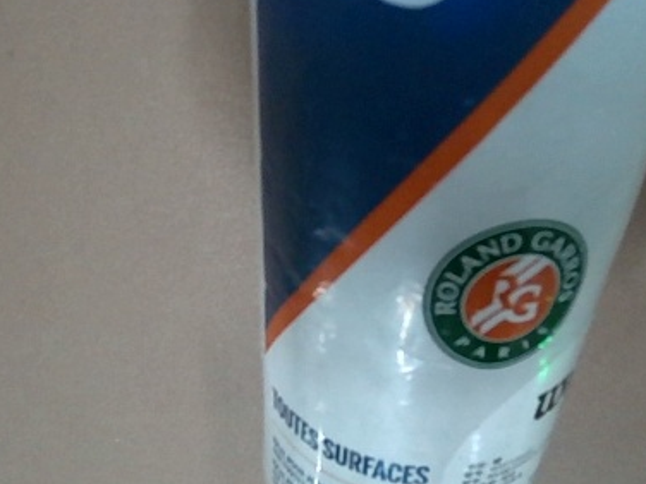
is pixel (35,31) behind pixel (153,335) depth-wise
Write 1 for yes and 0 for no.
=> 0
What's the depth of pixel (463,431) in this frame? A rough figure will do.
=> Approx. 122 millimeters.
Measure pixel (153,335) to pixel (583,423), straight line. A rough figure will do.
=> Approx. 146 millimeters.
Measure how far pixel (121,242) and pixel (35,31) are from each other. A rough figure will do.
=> Approx. 61 millimeters.
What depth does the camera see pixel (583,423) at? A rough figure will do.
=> Approx. 213 millimeters.
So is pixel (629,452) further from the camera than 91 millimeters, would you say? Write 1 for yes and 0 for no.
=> 1
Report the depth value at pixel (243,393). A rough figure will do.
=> Approx. 232 millimeters.
